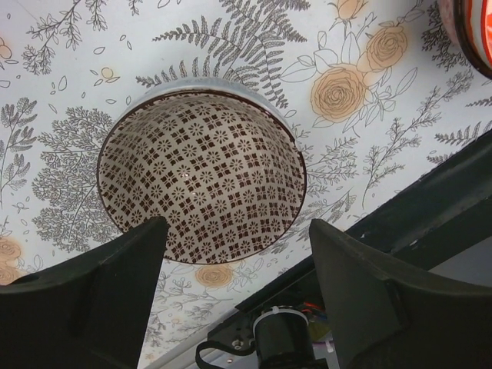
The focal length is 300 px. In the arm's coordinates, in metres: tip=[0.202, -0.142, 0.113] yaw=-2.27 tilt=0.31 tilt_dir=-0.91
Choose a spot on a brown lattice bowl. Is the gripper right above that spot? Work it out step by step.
Brown lattice bowl: at (204, 155)
Spot straight below the gripper: (231, 154)
Gap right in the picture ≈ -0.019 m
Gap up in the picture ≈ 0.000 m
Picture right, in the arm's axes = (cos(yaw), sin(yaw)) = (cos(-2.27), sin(-2.27)) = (-0.644, -0.765)
Picture up, in the arm's axes = (-sin(yaw), cos(yaw)) = (0.765, -0.644)
Move = gap right · picture right + gap up · picture up = -0.019 · (-0.644, -0.765) + 0.000 · (0.765, -0.644) = (0.012, 0.015) m
New position = tip + move = (0.202, -0.142) + (0.012, 0.015) = (0.214, -0.127) m
Length of the move = √(0.012² + 0.015²) = 0.019 m
Lined up (within 0.02 m)? 0.019 < 0.02, so yes
